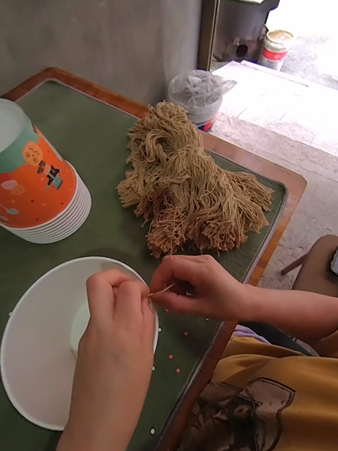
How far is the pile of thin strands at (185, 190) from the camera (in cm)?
44.0
